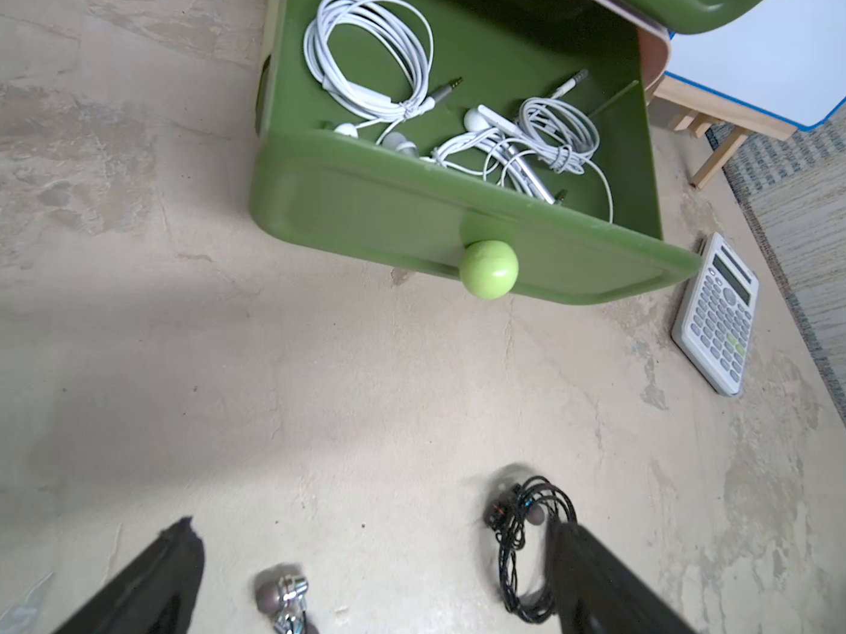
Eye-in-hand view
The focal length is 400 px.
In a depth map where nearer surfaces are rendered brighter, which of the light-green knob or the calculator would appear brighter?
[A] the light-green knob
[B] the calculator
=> A
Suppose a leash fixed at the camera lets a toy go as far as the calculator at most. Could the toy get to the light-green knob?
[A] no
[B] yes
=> B
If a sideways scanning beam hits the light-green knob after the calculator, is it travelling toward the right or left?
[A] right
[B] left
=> B
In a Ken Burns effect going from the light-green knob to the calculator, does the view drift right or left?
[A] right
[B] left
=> A
